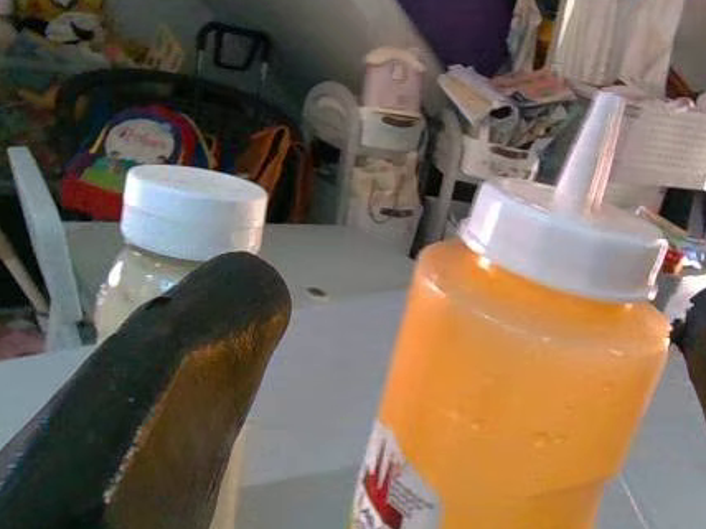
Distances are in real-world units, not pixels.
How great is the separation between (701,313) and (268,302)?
0.212 ft

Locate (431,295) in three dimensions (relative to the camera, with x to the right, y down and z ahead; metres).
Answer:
(0.015, 0.006, 0.126)

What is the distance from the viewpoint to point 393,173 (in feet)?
5.53

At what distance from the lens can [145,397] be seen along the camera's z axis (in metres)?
0.07

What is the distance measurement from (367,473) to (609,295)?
7.0cm

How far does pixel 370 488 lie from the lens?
0.482ft

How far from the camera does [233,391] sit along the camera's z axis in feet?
0.27

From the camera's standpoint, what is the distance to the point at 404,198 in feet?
5.59

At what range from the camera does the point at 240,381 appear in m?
0.09

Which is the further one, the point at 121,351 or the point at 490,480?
the point at 490,480

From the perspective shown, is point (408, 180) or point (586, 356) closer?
point (586, 356)

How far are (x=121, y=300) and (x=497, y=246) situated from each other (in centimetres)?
10.8

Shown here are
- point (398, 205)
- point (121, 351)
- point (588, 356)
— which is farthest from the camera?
point (398, 205)

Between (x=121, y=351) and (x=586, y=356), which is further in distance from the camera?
(x=586, y=356)

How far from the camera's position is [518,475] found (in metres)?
0.12

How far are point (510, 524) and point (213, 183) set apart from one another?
0.412 feet

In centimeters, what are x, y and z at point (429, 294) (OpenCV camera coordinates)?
(1.5, 0.6, 12.7)

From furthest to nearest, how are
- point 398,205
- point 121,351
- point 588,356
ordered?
point 398,205 > point 588,356 > point 121,351

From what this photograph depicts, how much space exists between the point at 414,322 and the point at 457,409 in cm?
2.0

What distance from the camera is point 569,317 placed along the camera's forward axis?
113mm

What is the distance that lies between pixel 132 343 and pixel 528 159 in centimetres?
164.2

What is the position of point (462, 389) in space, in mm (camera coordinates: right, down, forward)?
(20, 23, 120)

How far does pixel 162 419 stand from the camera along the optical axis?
0.213ft
